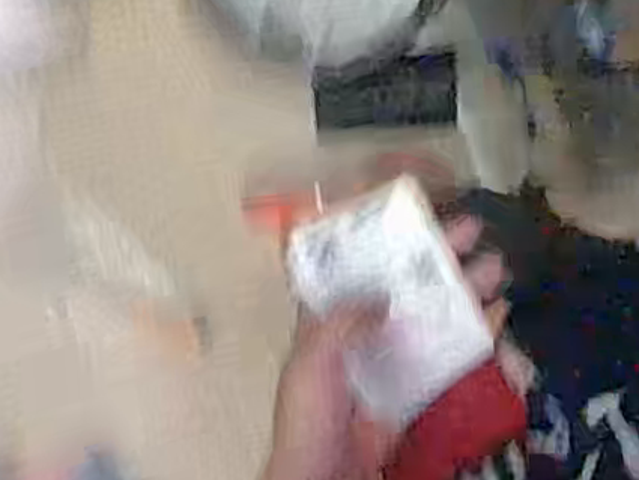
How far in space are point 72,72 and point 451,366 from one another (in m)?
1.25

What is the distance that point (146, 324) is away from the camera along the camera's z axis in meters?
1.72

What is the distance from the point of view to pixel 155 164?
1691 millimetres

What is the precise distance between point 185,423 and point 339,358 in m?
1.17

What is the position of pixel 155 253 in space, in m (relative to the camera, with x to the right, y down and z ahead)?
(-0.265, 0.019, 1.714)

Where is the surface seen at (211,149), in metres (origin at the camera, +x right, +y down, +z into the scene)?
(-0.172, -0.147, 1.659)

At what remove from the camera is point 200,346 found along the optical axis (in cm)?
169.7

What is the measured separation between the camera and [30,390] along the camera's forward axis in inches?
68.58

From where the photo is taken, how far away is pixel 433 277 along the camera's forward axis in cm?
58.2

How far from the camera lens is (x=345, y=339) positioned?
1.866 feet

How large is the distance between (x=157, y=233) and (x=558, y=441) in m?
1.31

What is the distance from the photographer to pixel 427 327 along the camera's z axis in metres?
0.58

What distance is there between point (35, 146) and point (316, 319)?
125.7cm

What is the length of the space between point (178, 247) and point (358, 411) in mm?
1169

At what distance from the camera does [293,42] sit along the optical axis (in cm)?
132.7

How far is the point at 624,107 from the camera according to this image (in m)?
1.33

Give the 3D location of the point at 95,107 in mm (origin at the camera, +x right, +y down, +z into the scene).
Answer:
(-365, -219, 1699)

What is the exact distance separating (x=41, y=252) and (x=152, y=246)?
0.614 feet
